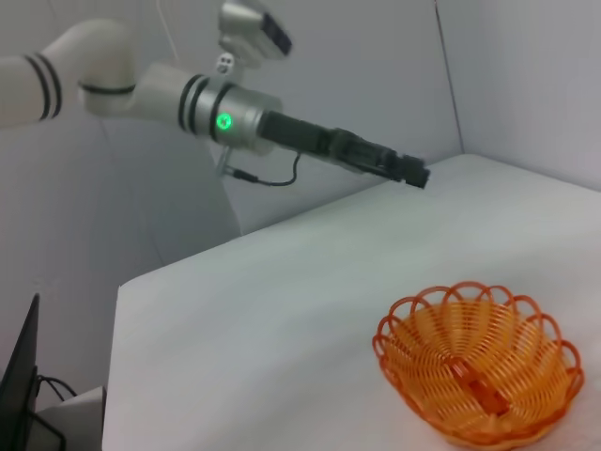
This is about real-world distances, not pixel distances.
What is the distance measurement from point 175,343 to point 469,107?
1.884 ft

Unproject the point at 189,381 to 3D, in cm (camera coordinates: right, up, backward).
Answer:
(-11.6, -15.2, -56.5)

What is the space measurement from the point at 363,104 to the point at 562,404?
63.1 centimetres

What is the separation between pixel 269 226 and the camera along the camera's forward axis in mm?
927

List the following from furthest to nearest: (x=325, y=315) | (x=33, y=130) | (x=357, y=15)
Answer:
(x=33, y=130), (x=357, y=15), (x=325, y=315)

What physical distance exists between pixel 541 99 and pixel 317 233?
13.47 inches

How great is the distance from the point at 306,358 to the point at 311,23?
0.521 meters

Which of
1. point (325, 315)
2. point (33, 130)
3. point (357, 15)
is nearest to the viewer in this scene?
point (325, 315)

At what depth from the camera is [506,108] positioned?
806mm

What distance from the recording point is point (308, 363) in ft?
1.740

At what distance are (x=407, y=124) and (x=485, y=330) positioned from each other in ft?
1.735

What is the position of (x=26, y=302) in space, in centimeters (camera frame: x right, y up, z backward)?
(-61.6, -16.5, -126.4)

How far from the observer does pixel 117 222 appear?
125.1 centimetres

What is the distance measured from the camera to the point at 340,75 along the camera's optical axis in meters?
0.874

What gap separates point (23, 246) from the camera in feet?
4.020

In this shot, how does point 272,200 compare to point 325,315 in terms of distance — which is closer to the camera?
point 325,315

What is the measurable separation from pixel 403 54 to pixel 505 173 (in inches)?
9.67

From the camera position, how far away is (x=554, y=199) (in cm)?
68.7

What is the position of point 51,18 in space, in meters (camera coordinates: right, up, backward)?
(-0.490, 0.401, -1.102)

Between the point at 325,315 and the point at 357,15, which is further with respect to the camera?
the point at 357,15

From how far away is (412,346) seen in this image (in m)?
0.474

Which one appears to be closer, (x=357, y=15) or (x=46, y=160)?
(x=357, y=15)

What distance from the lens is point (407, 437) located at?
0.410 m
